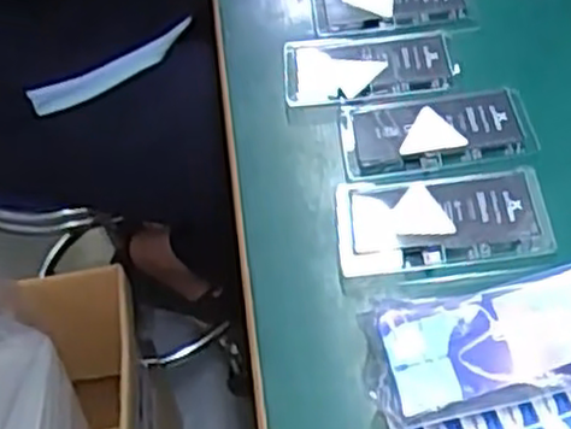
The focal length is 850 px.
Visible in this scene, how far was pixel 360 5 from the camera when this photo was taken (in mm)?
679

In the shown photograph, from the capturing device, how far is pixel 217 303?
1.21m

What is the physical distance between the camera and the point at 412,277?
0.50 metres

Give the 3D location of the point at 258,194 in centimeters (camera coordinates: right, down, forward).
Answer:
(-1.7, -1.4, 57.7)

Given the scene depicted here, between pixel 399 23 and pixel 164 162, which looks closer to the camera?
pixel 399 23

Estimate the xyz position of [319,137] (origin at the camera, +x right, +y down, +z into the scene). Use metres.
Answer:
(0.024, -0.053, 0.596)

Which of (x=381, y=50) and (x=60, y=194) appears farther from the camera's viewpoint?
(x=60, y=194)

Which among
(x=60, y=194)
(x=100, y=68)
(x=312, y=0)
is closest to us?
(x=312, y=0)

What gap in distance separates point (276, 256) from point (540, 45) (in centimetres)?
25.4

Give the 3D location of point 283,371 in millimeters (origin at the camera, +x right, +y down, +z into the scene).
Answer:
(0, 86, 490)

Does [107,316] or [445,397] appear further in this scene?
[107,316]

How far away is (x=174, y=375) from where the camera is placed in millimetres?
1230

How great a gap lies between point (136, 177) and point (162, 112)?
84mm

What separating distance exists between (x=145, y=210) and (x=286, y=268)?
45.9 centimetres

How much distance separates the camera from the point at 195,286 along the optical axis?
1179 millimetres

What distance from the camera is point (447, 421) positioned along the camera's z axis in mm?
432

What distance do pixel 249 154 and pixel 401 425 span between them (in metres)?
0.23

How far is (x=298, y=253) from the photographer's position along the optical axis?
0.53 m

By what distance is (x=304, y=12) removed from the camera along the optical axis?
70.7 cm

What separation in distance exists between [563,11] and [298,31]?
0.21 metres

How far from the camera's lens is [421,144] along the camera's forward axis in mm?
559

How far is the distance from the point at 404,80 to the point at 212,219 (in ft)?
1.34

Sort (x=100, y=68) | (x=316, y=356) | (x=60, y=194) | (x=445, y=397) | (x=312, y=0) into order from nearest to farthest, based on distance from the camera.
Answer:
(x=445, y=397) → (x=316, y=356) → (x=312, y=0) → (x=100, y=68) → (x=60, y=194)
